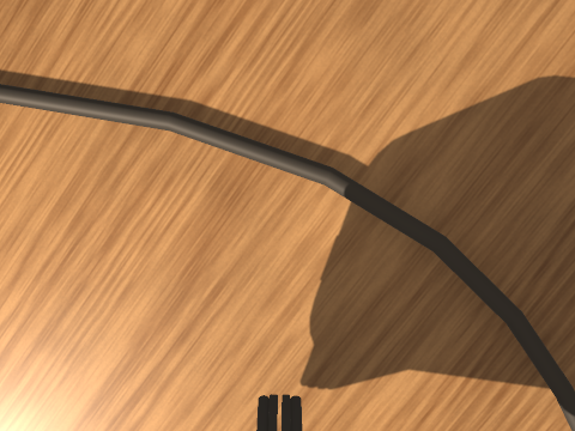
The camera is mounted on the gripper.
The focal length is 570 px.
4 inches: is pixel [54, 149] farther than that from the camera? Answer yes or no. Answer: Yes
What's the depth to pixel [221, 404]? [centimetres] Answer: Around 16.5 centimetres
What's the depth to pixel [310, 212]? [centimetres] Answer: Around 15.7 centimetres
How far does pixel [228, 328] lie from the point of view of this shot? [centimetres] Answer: Around 16.3 centimetres
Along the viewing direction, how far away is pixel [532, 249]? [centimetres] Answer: Around 15.3 centimetres
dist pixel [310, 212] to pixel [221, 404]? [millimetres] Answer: Around 62 millimetres
